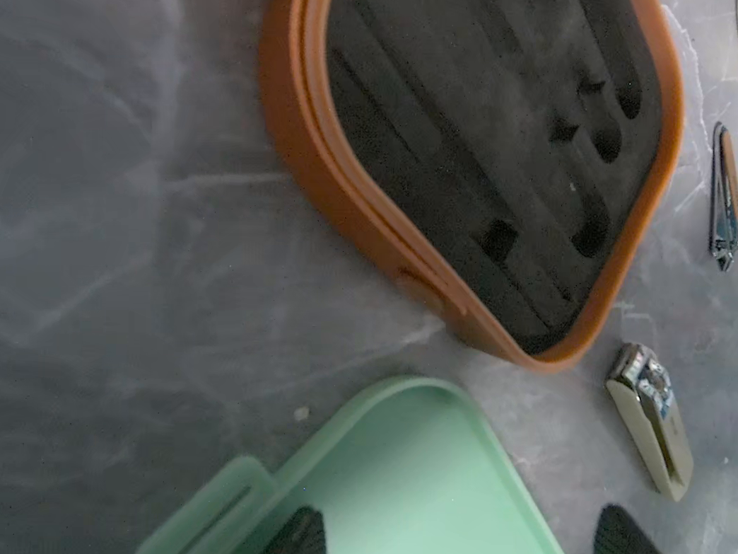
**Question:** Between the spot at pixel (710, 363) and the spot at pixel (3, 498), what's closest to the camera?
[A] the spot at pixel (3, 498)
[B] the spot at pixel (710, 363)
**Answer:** [A]

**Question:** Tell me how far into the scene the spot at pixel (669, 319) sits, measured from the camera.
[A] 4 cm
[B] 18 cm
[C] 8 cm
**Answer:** [B]

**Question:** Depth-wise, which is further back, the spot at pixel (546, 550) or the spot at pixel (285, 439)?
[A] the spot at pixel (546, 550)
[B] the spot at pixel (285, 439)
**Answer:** [A]

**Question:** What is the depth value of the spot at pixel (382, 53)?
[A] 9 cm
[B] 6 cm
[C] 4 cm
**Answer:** [A]

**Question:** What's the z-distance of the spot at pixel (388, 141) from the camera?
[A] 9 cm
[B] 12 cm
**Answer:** [A]

